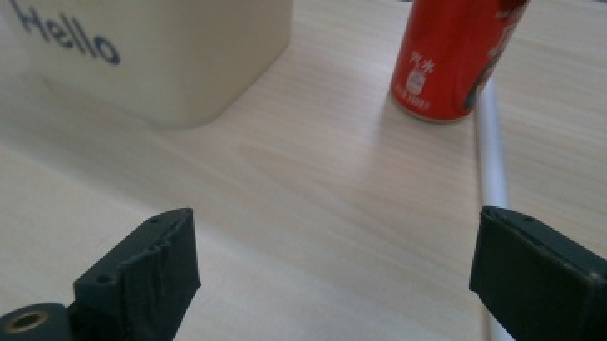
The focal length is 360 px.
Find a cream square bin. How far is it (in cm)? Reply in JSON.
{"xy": [163, 57], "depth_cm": 17.8}
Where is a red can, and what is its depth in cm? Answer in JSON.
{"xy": [458, 29], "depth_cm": 18.3}
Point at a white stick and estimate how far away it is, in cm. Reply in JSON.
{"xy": [494, 192], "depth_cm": 19.2}
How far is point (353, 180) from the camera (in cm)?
20.0
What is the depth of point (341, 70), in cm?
26.1
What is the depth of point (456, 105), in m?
0.218
